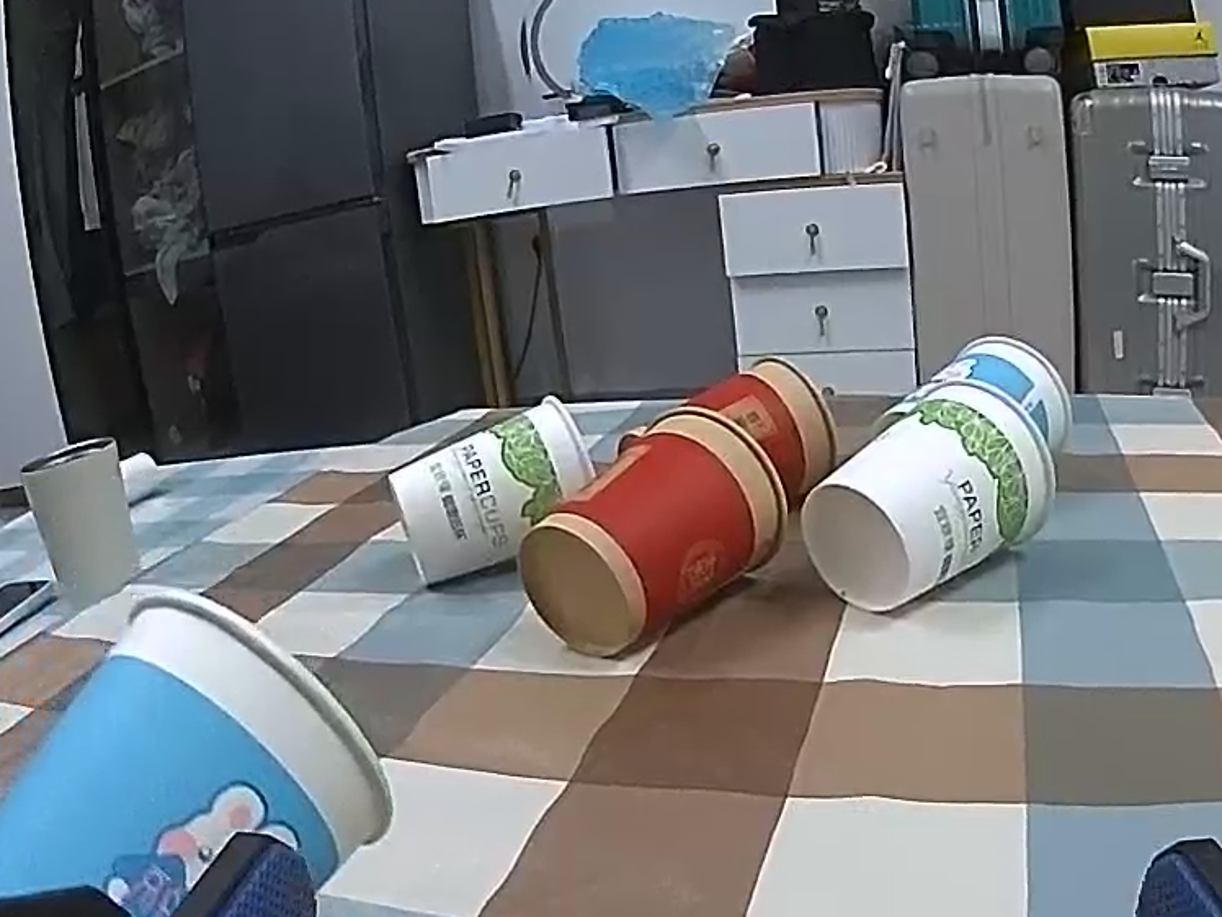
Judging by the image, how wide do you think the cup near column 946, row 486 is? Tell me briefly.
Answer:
Width-wise, the cup near column 946, row 486 comes in at 6.1 cm.
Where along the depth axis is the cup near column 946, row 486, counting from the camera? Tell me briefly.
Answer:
The camera sees the cup near column 946, row 486 at a depth of 35.6 cm.
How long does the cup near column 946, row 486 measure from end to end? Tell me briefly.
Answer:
The estimated length of the cup near column 946, row 486 is 10.2 cm.
